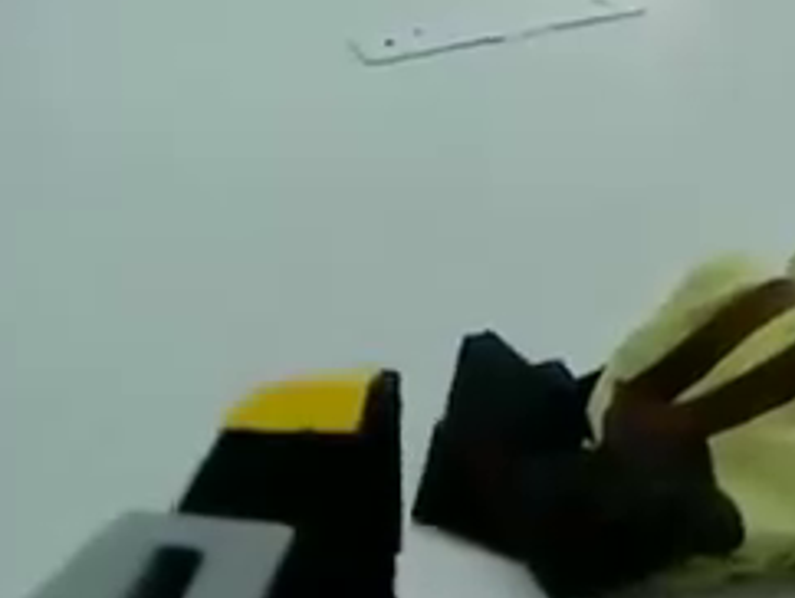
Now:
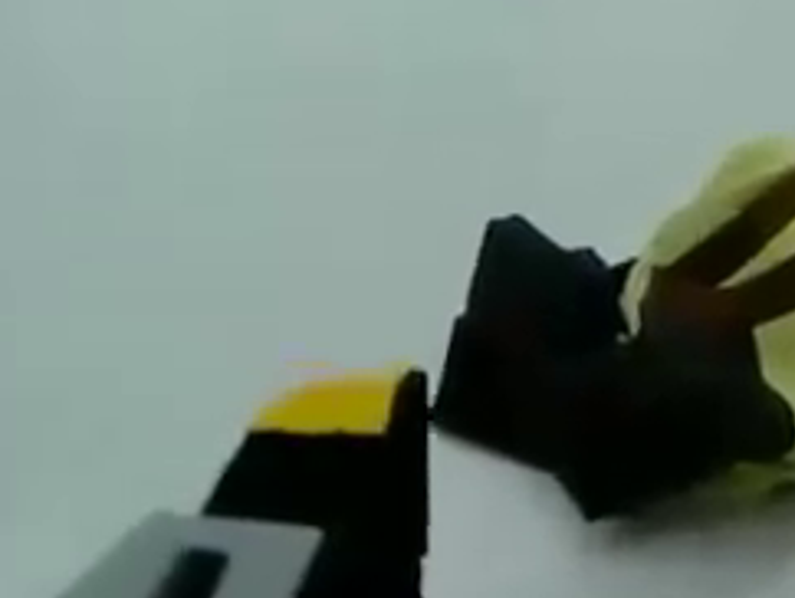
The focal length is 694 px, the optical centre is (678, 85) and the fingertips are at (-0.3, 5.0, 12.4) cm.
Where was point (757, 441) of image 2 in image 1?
[708, 539]
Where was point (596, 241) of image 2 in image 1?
[563, 355]
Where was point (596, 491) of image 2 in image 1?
[561, 579]
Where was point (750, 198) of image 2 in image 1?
[707, 317]
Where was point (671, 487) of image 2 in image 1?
[631, 577]
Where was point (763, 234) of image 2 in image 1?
[719, 351]
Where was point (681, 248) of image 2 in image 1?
[642, 363]
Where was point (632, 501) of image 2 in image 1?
[595, 588]
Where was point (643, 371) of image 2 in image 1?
[606, 475]
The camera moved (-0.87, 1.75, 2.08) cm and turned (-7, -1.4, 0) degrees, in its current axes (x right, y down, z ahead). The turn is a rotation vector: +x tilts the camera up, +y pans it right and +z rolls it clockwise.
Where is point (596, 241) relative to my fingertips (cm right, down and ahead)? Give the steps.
Same point in image 1: (563, 355)
Lens distortion: too large to triangulate
Depth ≈ 30.1 cm
Right of the camera = (x - centre x) × depth / focal length = (596 - 678) × 30.1 / 694 = -3.6 cm
Down from the camera = (y - centre y) × depth / focal length = (241 - 85) × 30.1 / 694 = 6.8 cm
Offset = (right, down, depth) - fingertips = (-3.6, 6.8, 30.1) - (-0.3, 5.0, 12.4) = (-3.3, 1.8, 17.7) cm
Is that point where the fingertips would close? no
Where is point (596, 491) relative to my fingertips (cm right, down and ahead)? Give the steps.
Same point in image 1: (561, 579)
Lens distortion: too large to triangulate
Depth ≈ 17.8 cm
Right of the camera ≈ -2.4 cm
Down from the camera ≈ 11.9 cm
Offset = (right, down, depth) - fingertips = (-2.4, 11.9, 17.8) - (-0.3, 5.0, 12.4) = (-2.1, 6.9, 5.4) cm
Is that point where the fingertips would close? no
